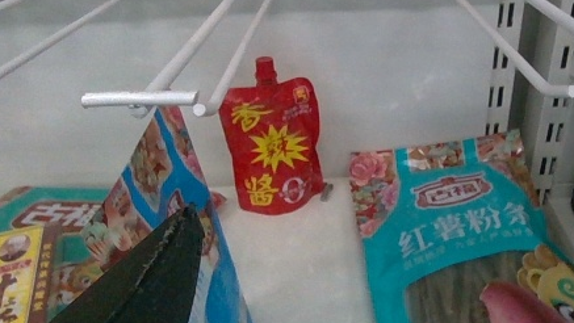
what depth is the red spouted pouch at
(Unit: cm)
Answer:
approximately 52 centimeters
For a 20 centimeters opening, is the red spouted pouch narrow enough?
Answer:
yep
